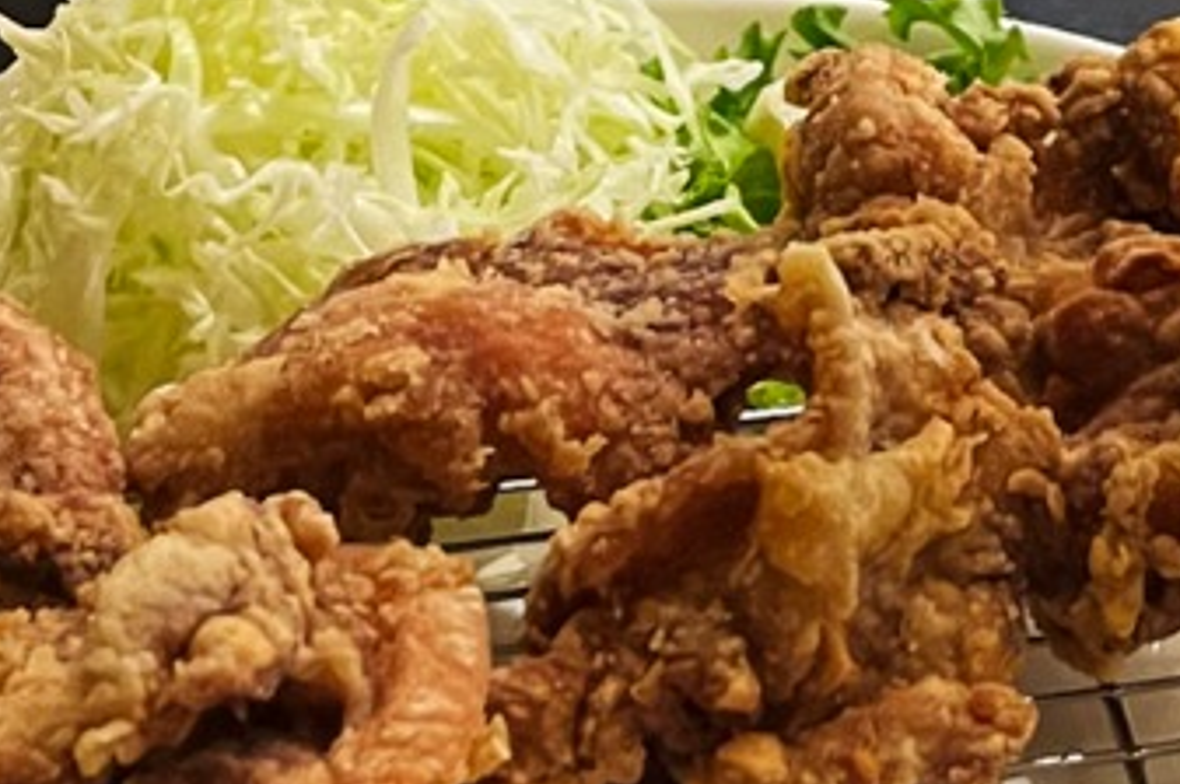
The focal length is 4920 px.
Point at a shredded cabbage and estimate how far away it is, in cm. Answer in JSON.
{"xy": [306, 110], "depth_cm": 71.8}
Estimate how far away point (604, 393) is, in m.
0.602
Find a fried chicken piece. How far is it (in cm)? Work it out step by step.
Position in the image: (470, 379)
Edge pixels: (127, 456), (765, 316)
Size in pixels = √((765 − 127)² + (456 − 316)²) = 653 px
Actual size ≈ 8.0 cm
Distance = focal length × actual size / size in pixels = 4920 × 8.0 / 653 = 60.3 cm
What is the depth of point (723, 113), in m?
0.747
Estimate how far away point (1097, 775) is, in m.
0.592
